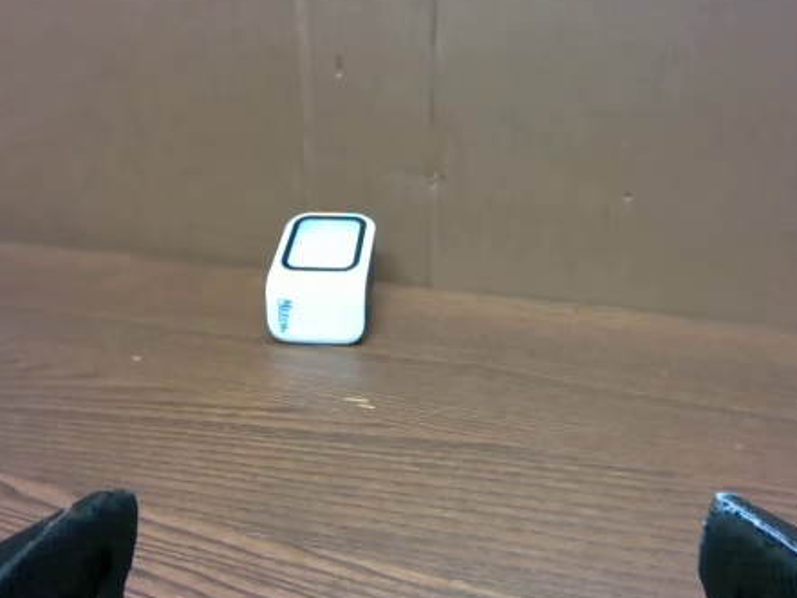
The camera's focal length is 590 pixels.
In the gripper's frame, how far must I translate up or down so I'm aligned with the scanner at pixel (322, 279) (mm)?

121 down

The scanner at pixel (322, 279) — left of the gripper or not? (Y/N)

Y

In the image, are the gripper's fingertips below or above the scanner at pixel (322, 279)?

below

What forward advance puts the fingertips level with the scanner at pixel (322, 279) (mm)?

415

